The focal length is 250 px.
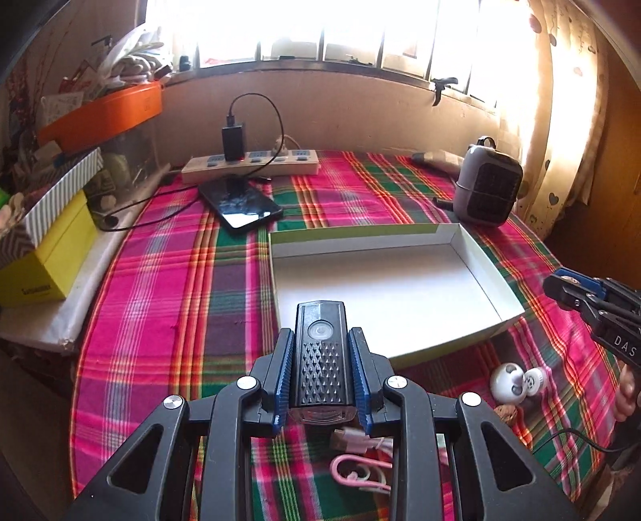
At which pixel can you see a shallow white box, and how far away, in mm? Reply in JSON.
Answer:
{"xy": [473, 257], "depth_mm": 263}

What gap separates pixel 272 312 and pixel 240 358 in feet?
0.167

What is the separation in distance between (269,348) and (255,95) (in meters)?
0.520

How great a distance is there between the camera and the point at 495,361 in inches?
7.40

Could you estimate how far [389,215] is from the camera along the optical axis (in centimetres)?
34.0

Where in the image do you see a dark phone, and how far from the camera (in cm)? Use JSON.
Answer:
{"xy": [240, 206], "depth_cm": 31.4}

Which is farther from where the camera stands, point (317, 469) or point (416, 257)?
point (416, 257)

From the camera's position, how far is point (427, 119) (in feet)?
1.688

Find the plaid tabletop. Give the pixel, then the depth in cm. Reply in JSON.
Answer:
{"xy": [168, 289], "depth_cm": 22.3}

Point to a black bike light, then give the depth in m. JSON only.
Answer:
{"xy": [321, 357], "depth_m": 0.104}

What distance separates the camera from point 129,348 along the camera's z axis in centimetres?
17.1

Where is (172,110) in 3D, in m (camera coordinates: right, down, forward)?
(-0.331, -0.362, 0.389)

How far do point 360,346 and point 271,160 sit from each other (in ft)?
1.232

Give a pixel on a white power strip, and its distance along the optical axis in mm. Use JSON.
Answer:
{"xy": [250, 164], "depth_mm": 389}

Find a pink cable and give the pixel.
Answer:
(363,439)

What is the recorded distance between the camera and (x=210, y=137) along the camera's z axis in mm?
463

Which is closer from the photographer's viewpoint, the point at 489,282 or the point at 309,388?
the point at 309,388

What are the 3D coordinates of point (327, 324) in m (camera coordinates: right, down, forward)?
(0.003, 0.025, 0.117)

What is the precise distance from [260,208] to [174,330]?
19.2cm

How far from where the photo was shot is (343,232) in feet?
0.839

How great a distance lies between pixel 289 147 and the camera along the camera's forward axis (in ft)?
1.625

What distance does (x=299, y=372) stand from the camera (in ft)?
0.329

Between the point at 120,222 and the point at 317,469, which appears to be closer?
the point at 317,469
